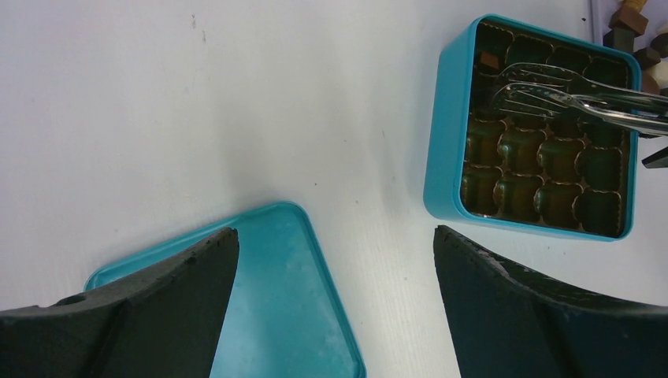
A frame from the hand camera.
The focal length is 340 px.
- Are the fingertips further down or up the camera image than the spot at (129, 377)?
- Up.
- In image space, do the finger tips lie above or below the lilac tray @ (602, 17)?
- Below.
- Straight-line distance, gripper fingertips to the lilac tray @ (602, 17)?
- 44.5 centimeters.
